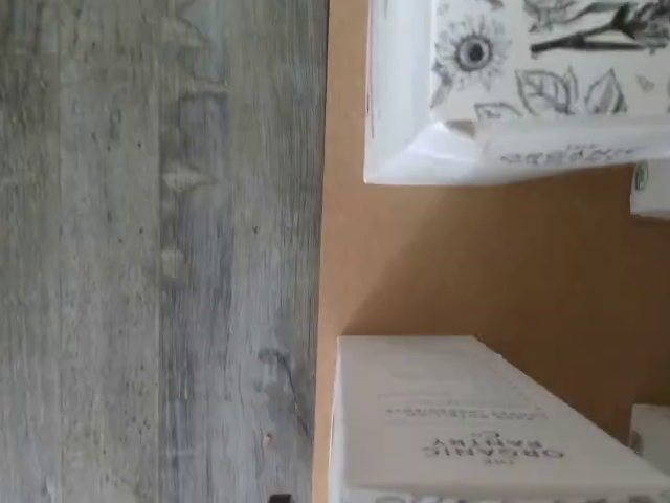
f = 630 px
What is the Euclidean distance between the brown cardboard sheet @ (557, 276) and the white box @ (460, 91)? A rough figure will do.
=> Roughly 20 centimeters.
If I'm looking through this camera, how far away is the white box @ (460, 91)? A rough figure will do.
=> 12 centimeters, roughly.
